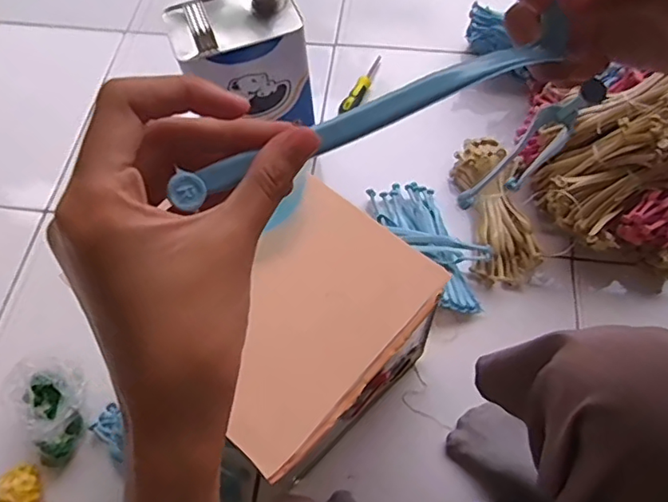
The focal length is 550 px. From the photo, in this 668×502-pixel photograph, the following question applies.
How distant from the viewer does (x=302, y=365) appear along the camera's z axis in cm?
48.1

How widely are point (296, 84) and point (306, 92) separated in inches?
1.16

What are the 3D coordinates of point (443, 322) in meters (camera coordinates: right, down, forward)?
(0.147, 0.097, 0.735)

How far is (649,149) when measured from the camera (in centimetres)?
64.0

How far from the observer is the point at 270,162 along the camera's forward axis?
195 mm

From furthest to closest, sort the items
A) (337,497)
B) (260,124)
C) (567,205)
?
(567,205) → (337,497) → (260,124)

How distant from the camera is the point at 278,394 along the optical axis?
0.47m

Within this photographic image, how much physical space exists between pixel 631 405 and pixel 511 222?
470 millimetres

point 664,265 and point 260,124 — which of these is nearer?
point 260,124

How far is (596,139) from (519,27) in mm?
528

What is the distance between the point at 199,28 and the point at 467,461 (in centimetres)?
61.3

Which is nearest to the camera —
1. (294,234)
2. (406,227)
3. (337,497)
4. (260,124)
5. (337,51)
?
(260,124)

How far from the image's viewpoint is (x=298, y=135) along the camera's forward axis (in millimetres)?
199

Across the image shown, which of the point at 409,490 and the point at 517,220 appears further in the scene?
the point at 517,220

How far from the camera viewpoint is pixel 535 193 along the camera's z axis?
77.1cm

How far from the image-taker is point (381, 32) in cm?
204.5

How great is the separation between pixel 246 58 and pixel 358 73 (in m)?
0.32

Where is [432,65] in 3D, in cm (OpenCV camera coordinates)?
(17.2, -32.4, 94.6)

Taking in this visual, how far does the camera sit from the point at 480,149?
80.3 centimetres

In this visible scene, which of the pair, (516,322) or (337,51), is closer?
(516,322)

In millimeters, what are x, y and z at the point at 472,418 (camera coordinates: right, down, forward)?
(169, 204, 666)

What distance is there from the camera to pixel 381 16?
1.99 meters

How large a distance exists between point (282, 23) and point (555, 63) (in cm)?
53.2
